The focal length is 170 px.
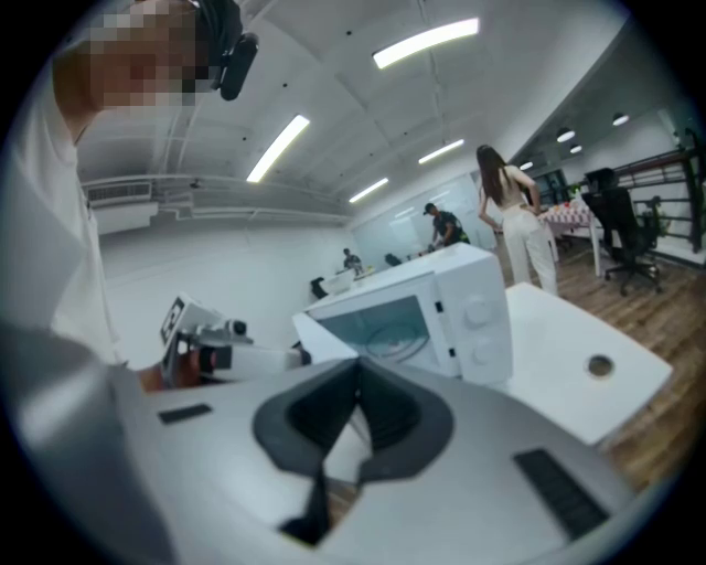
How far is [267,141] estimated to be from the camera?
2.251 meters

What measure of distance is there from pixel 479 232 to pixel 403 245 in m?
2.335

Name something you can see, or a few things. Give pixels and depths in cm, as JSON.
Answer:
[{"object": "microwave", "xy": [474, 310], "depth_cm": 21.8}]

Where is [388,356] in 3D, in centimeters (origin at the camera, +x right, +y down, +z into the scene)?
(8.8, 22.4, 43.9)

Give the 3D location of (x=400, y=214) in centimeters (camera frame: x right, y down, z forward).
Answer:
(139.2, -201.9, 505.6)

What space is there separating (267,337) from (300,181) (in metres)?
3.864

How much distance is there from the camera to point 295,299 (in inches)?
133.38

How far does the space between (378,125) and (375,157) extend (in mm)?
1092

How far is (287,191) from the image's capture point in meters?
3.823

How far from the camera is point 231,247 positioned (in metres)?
2.675

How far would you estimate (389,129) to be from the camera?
10.382 ft

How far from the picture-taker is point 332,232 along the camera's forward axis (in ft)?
17.122

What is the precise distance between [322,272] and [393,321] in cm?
385.2

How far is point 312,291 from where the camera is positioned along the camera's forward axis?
363.7cm

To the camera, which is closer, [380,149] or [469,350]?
[469,350]

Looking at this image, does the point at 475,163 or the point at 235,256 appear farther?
the point at 475,163

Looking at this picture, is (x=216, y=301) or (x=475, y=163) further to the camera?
(x=475, y=163)

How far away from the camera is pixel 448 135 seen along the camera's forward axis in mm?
3356
